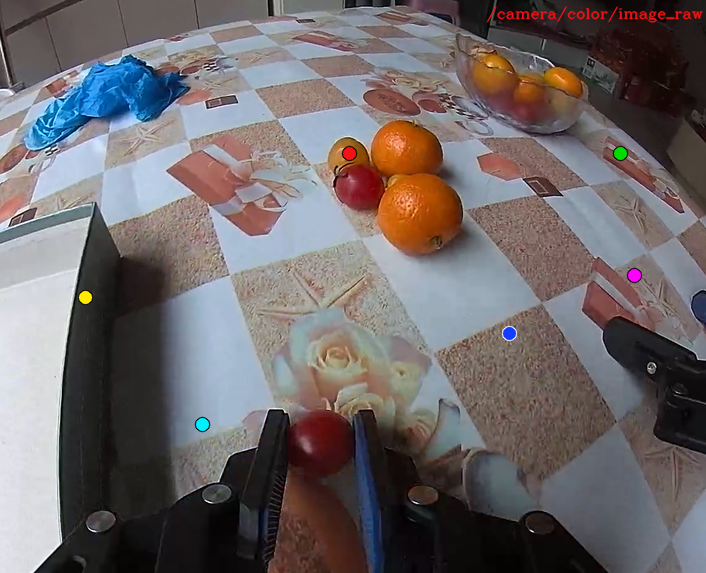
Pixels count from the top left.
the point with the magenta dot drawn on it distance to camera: 188 mm
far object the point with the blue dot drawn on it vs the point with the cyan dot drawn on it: The point with the blue dot drawn on it
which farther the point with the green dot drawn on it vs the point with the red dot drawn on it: The point with the green dot drawn on it
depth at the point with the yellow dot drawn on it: 116 mm
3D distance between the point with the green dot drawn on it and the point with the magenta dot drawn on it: 176 mm
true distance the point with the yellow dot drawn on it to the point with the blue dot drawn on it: 170 mm
